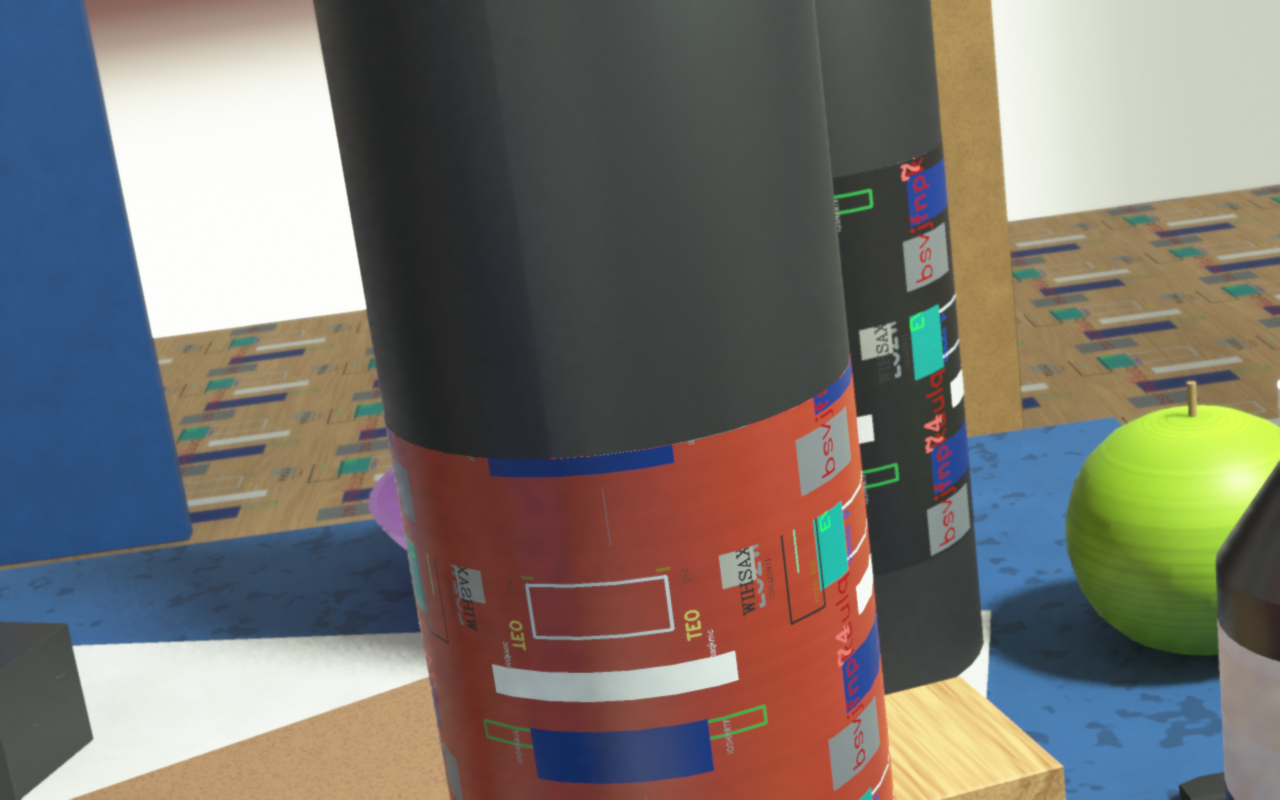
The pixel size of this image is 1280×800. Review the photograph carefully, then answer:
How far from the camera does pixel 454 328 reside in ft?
1.104

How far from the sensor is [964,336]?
116.35 inches

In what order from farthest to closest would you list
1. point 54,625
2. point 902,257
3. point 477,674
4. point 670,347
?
point 54,625, point 902,257, point 477,674, point 670,347

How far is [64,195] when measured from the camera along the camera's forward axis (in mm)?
3354

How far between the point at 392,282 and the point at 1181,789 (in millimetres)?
271

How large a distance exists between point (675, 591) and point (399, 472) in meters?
0.058

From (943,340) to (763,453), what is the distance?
23.2 cm

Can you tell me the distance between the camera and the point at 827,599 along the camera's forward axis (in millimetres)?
360

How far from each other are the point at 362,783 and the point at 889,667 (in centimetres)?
15.5

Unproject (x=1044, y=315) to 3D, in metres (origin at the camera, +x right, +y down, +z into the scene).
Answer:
(0.852, -0.178, 4.218)

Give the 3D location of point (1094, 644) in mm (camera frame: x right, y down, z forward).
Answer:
(137, 74, 603)

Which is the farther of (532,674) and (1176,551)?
(1176,551)

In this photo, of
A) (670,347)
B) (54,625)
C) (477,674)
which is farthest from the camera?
(54,625)

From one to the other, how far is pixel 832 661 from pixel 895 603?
21.1cm

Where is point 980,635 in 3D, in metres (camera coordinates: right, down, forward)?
(0.103, 0.071, 0.603)

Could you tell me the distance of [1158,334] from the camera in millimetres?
3986

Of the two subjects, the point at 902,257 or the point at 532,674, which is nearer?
the point at 532,674

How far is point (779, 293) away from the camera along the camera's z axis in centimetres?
34.1

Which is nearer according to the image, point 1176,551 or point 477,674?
point 477,674

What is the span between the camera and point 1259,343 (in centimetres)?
384.6

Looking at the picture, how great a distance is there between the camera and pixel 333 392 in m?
4.348

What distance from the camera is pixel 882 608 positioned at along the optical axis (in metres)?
0.570

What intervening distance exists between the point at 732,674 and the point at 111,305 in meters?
3.203
